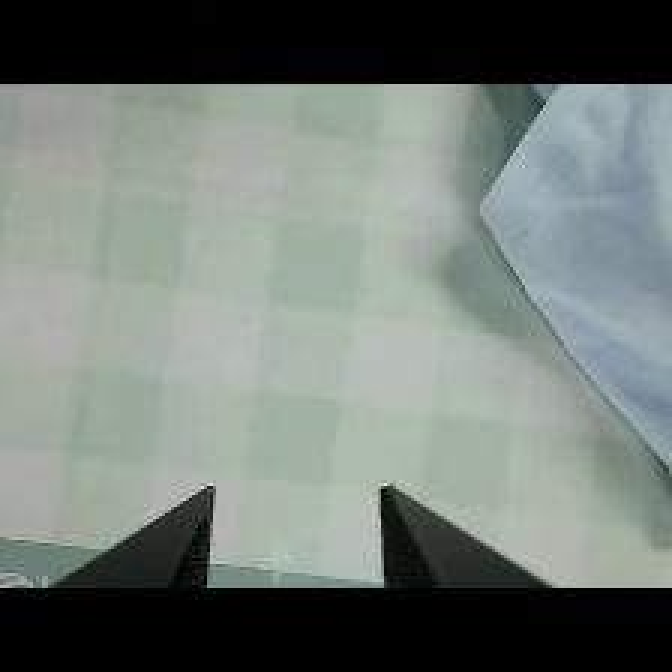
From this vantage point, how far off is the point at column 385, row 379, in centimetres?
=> 32.4 centimetres.
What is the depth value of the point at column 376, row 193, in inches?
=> 12.8 inches.
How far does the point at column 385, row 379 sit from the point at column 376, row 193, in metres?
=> 0.088 metres.
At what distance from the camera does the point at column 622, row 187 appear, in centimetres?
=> 33.3 centimetres.
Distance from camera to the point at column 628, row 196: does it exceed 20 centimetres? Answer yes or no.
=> Yes.
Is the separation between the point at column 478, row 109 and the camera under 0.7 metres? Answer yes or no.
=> Yes.
